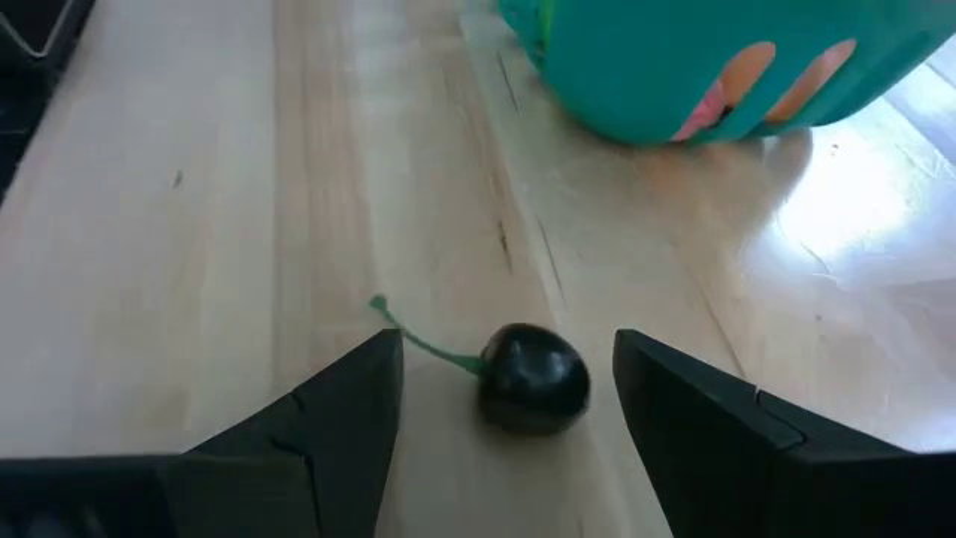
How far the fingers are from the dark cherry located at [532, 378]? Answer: 1.1 centimeters
